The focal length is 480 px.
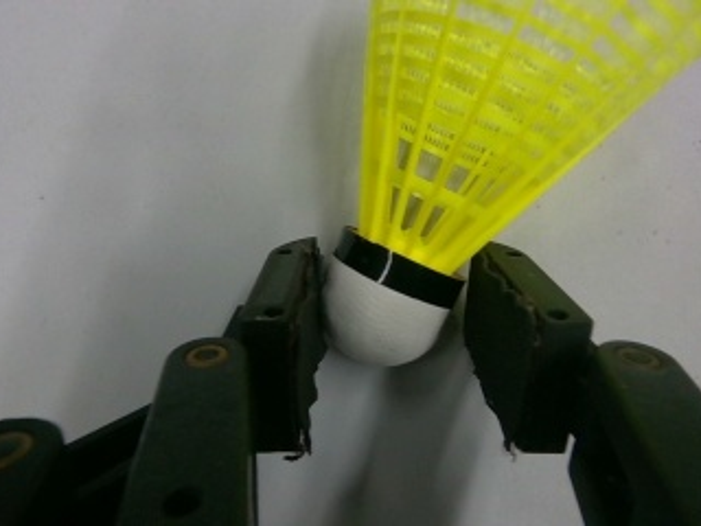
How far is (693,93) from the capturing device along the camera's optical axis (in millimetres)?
115

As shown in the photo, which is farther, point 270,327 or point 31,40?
point 31,40

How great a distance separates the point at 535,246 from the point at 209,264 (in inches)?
3.04

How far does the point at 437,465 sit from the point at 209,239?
7.4 cm

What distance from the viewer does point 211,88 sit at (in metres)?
0.119

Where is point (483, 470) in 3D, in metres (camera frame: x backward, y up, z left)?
(-0.105, -0.046, -0.029)

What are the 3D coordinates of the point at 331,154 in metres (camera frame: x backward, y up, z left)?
(-0.116, 0.026, 0.005)

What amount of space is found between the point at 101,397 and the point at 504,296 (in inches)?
3.64

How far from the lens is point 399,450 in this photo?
0.106 meters

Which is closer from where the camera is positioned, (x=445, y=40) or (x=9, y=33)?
(x=445, y=40)

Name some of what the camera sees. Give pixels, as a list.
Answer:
- yellow mesh skirt [511, 108]

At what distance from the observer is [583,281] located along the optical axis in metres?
0.110

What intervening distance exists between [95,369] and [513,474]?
0.098 metres

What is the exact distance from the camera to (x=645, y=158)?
0.114 meters

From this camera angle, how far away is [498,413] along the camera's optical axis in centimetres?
7.9

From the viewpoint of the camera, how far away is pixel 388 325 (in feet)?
0.269

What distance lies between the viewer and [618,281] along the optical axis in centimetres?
11.0
